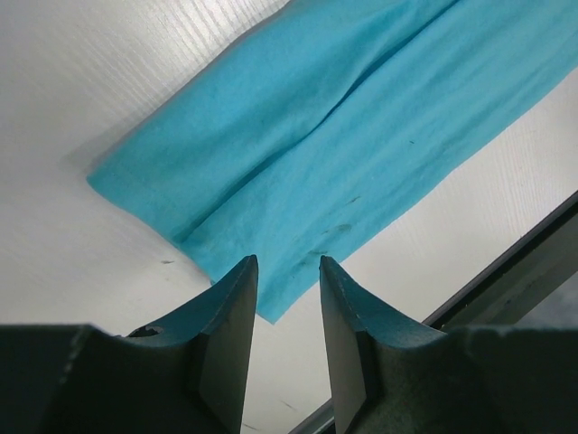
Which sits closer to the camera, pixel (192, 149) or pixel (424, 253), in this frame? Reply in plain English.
Pixel (192, 149), it seems.
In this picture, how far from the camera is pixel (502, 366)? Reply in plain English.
About 3.1 centimeters from the camera.
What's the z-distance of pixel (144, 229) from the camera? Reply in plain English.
20.6 centimeters from the camera.
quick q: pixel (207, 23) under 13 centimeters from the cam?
no
